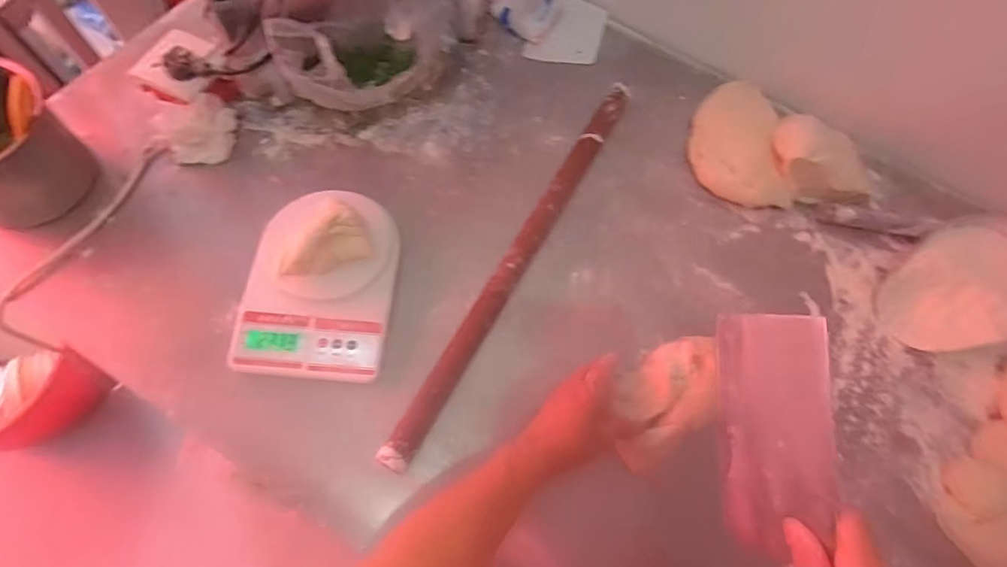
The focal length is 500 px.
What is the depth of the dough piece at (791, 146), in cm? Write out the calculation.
Opposite edges: (697, 106), (868, 198)
True size: about 25.1 cm
Apparent size = sqrt((868 - 697)^2 + (198 - 106)^2) = 194 px
Depth = focal length * true size / apparent size = 500 * 25.1 / 194 = 64.7 cm
